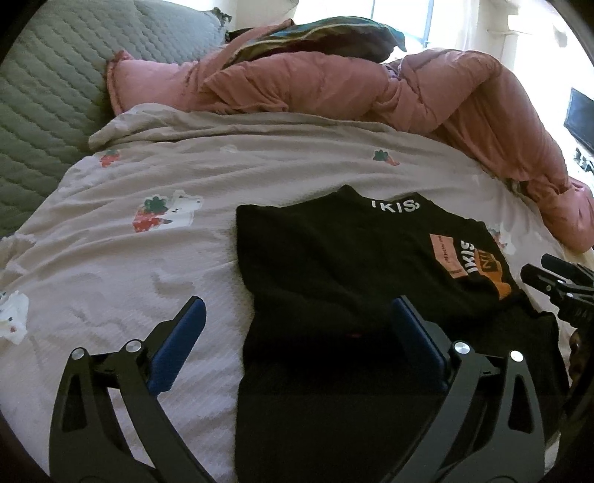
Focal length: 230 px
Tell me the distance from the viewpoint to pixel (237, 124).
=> Looks like 44.8 centimetres.
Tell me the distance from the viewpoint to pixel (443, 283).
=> Looks like 20.6 centimetres.
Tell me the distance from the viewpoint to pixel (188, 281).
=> Looks like 19.4 centimetres.
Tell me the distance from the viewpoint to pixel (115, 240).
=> Looks like 21.1 centimetres.
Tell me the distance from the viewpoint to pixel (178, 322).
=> Looks like 8.3 centimetres.
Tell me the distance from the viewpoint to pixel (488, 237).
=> Looks like 28.5 centimetres.
